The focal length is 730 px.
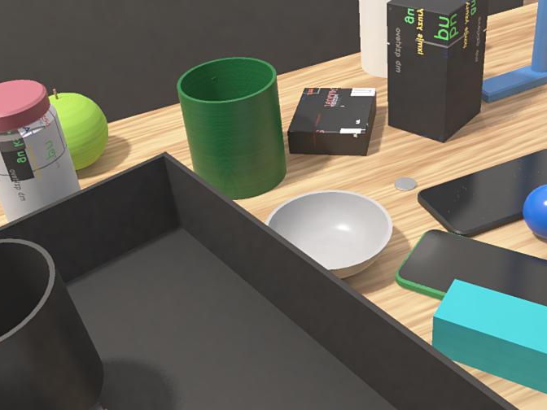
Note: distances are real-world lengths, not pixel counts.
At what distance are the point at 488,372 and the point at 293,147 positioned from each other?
1.024ft

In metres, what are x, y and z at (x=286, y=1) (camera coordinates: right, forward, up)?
(0.018, 1.034, 0.291)

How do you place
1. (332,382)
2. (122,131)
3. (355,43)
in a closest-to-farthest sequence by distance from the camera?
(332,382) → (122,131) → (355,43)

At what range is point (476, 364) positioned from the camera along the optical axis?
0.475m

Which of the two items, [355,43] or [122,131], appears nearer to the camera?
[122,131]

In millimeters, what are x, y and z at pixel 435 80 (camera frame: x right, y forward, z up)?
(149, 670, 115)

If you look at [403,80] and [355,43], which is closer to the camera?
[403,80]

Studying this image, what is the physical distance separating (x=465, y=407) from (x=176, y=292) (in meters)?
0.252

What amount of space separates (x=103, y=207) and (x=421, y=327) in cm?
26.2

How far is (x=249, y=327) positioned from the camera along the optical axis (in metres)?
0.524

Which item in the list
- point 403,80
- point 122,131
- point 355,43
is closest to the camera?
point 403,80

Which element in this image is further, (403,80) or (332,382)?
(403,80)

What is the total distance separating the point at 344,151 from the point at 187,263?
20.2cm

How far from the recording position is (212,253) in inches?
23.51

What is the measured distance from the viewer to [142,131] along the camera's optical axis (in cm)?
78.3

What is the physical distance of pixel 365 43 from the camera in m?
0.821

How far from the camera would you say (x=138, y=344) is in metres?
0.522

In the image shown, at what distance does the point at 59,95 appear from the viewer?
0.707 metres

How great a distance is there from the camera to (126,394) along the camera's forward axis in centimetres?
48.5

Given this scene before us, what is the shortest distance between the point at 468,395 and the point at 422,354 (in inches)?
1.31

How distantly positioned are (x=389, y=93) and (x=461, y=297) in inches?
11.39

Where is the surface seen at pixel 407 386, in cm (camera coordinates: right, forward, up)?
(7.9, 43.0, -10.7)

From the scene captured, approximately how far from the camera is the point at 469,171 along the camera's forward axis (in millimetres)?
660
